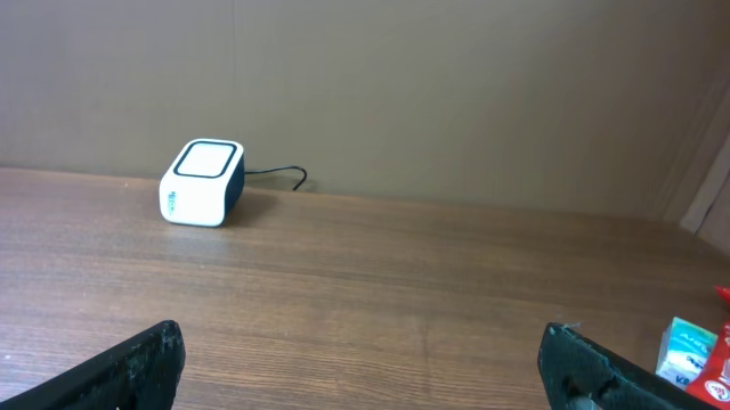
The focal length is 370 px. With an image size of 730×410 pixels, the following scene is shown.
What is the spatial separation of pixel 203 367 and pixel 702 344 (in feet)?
1.436

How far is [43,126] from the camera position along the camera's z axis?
24.47 inches

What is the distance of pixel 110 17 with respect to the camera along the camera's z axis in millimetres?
545

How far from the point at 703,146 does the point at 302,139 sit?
2.149ft

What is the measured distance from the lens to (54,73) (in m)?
0.584

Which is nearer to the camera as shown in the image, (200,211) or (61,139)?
(200,211)

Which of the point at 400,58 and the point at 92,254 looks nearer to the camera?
the point at 92,254

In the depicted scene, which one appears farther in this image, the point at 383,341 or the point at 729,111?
the point at 729,111

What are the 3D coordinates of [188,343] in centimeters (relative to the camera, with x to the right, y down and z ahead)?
(-15.2, 12.3, 32.3)

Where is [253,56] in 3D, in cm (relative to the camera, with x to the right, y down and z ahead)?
(-16.4, -22.6, 56.2)

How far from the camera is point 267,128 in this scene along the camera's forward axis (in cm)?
61.0

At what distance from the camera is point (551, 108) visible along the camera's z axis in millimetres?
580

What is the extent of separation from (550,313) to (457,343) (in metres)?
0.124

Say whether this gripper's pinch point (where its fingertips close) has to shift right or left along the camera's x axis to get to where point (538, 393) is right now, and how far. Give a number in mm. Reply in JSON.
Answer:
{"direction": "right", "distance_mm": 148}

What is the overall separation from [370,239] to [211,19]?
39.8 centimetres

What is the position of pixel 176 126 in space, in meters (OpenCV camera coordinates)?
(-0.309, -0.129, 0.614)

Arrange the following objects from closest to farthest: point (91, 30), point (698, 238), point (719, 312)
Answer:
point (719, 312) < point (91, 30) < point (698, 238)

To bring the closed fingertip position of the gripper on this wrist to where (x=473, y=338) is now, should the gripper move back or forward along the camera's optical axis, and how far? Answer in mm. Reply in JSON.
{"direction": "forward", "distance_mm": 261}

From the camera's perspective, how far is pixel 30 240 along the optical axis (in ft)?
1.456

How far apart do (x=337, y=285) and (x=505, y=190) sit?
1.236ft

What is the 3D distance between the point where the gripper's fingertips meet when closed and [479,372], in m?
0.271

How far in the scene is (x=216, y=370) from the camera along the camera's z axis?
30.1cm

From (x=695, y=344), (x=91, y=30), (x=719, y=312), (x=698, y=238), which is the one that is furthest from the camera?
(x=698, y=238)

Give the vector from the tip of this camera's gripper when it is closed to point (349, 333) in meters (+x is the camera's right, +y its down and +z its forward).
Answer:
(-0.011, 0.088, 0.256)

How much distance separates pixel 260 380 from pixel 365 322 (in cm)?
11.3

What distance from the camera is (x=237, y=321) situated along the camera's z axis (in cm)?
35.2

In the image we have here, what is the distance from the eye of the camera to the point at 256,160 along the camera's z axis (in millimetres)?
634
